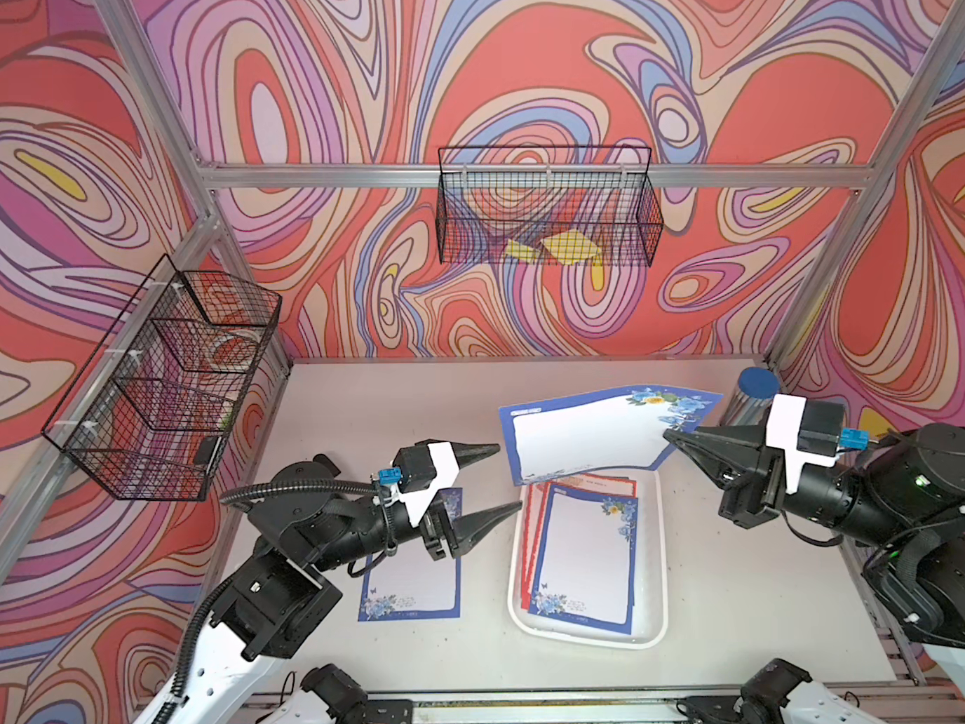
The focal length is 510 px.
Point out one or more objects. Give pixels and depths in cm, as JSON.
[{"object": "aluminium frame rail", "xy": [211, 175], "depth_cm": 89.0}, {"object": "yellow sticky note", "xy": [569, 246], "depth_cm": 92.6}]
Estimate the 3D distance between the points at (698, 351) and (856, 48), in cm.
64.0
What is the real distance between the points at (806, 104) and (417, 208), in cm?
68.5
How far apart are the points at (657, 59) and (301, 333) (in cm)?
90.5
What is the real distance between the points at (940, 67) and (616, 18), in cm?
49.4
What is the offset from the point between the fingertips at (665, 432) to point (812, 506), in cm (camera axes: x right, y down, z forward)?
10.9, 6.0, -4.5
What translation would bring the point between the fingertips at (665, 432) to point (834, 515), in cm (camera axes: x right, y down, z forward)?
13.5, 7.0, -3.5
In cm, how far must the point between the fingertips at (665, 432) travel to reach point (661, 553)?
44.5
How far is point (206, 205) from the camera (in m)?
0.936
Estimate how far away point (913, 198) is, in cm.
84.7
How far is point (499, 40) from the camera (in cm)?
78.7
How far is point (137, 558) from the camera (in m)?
0.782
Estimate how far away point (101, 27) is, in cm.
71.8
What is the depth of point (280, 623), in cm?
43.5
